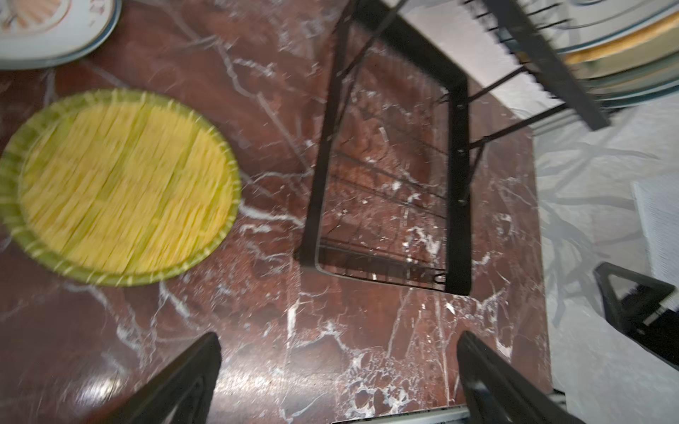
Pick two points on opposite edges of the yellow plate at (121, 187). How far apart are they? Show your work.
Real span ~ 18.0 cm
Edge pixels: (120, 89), (120, 286)
Span in pixels = 286 - 89 = 197 px
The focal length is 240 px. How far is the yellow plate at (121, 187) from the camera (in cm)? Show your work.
Distance = focal length * real span / span in pixels = 240 * 18.0 / 197 = 21.9 cm
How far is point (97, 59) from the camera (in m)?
0.25
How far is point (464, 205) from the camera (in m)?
0.43
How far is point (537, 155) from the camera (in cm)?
80.5
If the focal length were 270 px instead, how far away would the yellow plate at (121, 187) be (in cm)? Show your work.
Distance = focal length * real span / span in pixels = 270 * 18.0 / 197 = 24.7 cm
